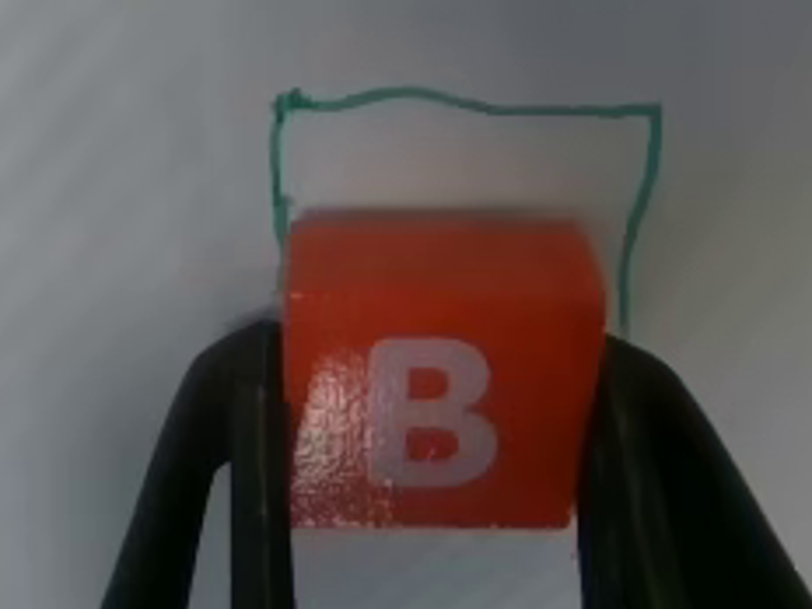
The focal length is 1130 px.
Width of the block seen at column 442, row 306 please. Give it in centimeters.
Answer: 3.0 cm.
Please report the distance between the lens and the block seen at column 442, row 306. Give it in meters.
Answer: 0.106 m.
